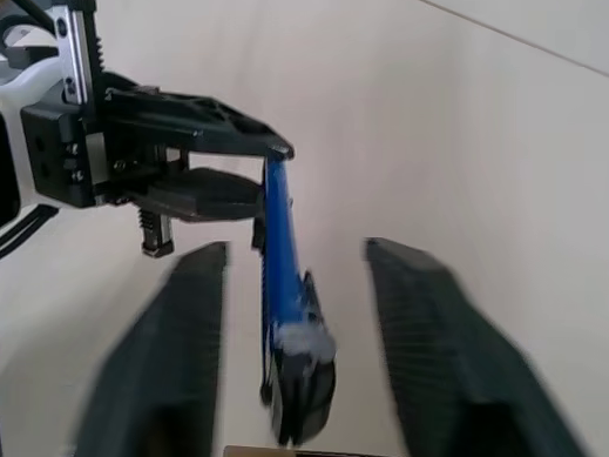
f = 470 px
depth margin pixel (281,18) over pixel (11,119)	0.23 m
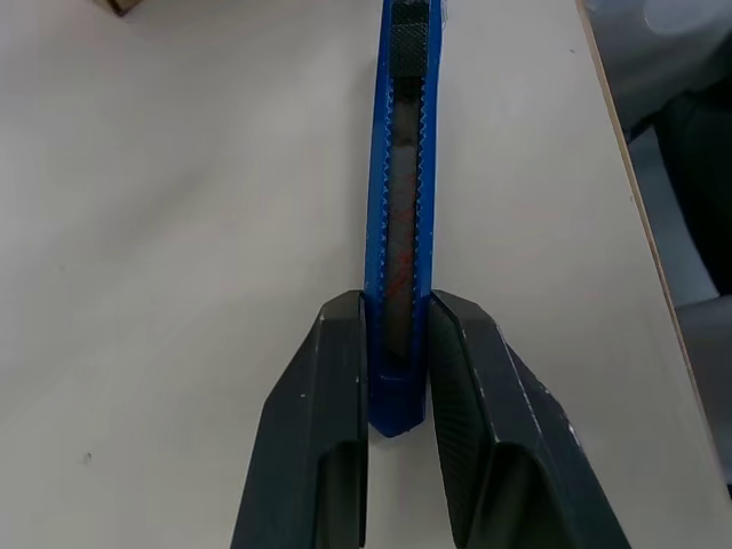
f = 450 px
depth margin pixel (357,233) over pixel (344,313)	0.03 m
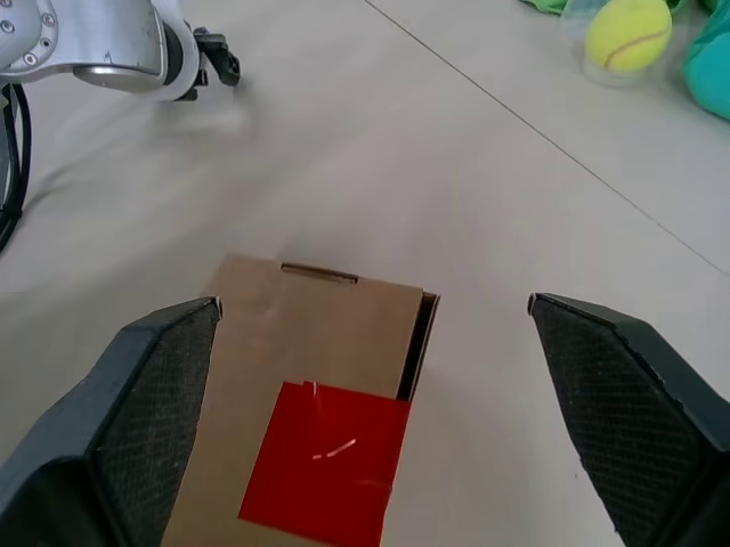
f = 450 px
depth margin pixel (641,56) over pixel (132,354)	0.30 m
